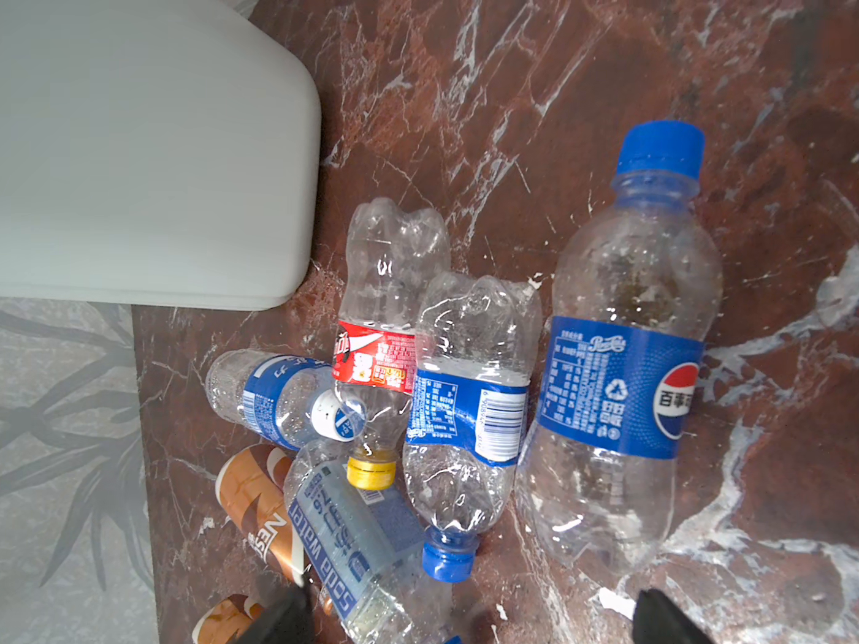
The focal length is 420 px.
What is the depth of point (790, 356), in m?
0.161
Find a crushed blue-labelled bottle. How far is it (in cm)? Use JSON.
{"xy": [467, 408], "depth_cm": 20.4}
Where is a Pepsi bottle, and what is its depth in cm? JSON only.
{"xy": [618, 382], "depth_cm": 14.5}
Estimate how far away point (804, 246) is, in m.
0.158
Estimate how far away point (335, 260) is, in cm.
34.3
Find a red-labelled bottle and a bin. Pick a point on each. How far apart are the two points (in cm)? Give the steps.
Red-labelled bottle: at (378, 356), depth: about 22.9 cm
Bin: at (84, 160), depth: about 22.6 cm
Offset in the image plane: about 18.9 cm
Depth offset = 22.9 - 22.6 = 0.3 cm
Straight-line distance = sqrt(offset in the image plane^2 + depth offset^2) = sqrt(18.9^2 + 0.3^2) = 18.9 cm
